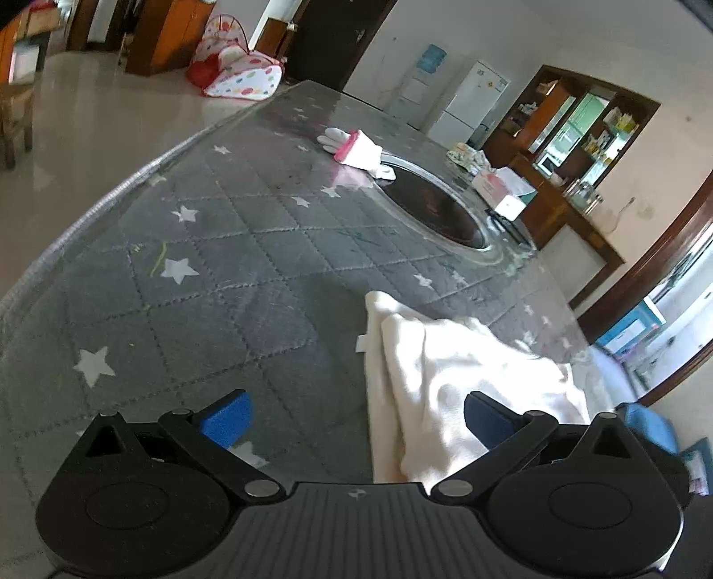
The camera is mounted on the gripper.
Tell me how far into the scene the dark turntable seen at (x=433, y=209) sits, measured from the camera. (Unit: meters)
About 0.517 meters
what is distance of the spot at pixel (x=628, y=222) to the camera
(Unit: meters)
About 1.720 meters
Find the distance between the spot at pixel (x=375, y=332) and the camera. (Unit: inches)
About 9.2 inches
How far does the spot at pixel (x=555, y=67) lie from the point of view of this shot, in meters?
About 2.769 meters
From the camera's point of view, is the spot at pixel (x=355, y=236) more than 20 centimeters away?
Yes
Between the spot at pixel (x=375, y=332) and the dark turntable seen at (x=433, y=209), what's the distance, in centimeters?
About 35.6 centimeters
